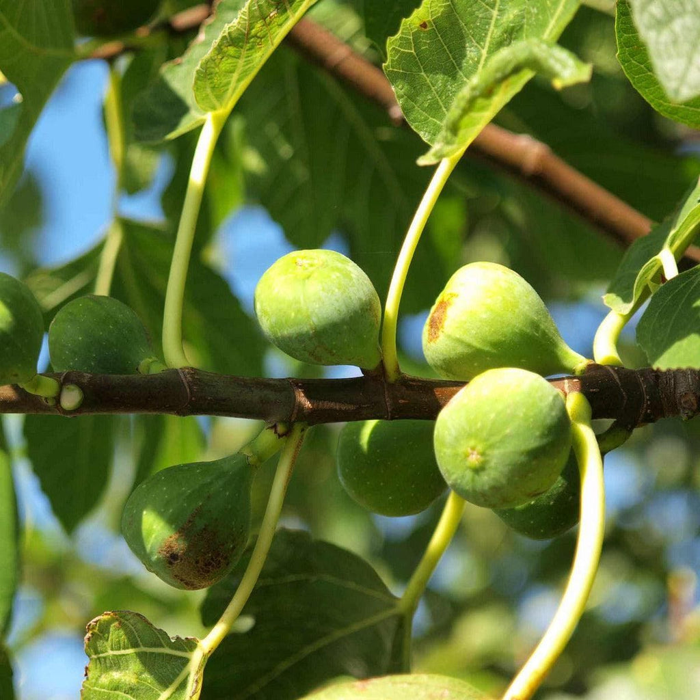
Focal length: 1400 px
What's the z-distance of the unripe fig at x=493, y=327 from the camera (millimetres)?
around 407mm
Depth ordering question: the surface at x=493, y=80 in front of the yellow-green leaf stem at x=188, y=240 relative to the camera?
yes
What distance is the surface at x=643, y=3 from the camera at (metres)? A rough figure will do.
around 0.35m
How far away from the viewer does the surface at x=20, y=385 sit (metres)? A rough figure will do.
around 0.39m
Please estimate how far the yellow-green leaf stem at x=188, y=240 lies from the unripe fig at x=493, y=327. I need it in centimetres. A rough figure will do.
around 11cm
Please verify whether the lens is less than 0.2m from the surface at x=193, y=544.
no
